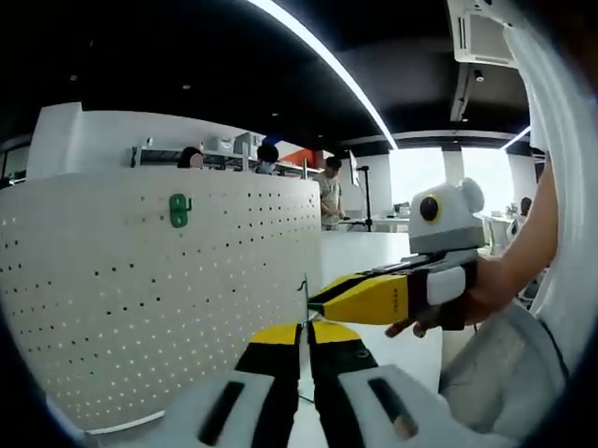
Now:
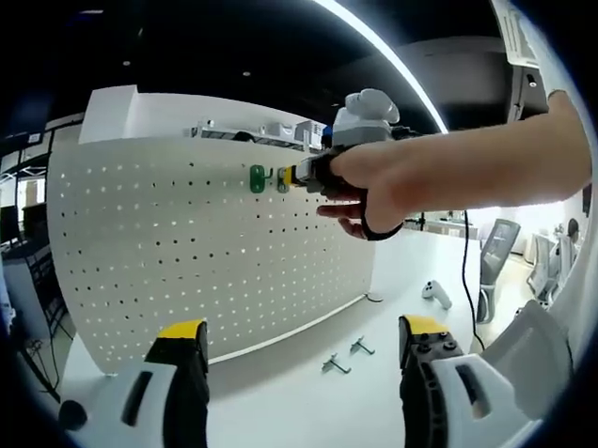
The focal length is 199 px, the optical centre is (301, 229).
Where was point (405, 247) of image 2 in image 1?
[357, 251]
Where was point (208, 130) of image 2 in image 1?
[147, 149]
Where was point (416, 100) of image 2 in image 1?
[356, 104]
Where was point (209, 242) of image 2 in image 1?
[137, 290]
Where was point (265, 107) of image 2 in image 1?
[204, 121]
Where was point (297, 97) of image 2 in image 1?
[236, 108]
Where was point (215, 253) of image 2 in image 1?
[146, 300]
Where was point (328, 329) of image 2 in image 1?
hidden
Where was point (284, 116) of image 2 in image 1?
[223, 130]
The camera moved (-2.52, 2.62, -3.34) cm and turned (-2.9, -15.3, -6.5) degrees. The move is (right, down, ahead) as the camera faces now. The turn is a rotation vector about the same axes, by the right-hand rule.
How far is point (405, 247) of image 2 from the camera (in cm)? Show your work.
In image 1: (357, 251)
Lens distortion: too large to triangulate
Estimated depth ≈ 114.4 cm
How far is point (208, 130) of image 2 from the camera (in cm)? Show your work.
In image 1: (147, 149)
Lens distortion: too large to triangulate
Estimated depth ≈ 186.2 cm
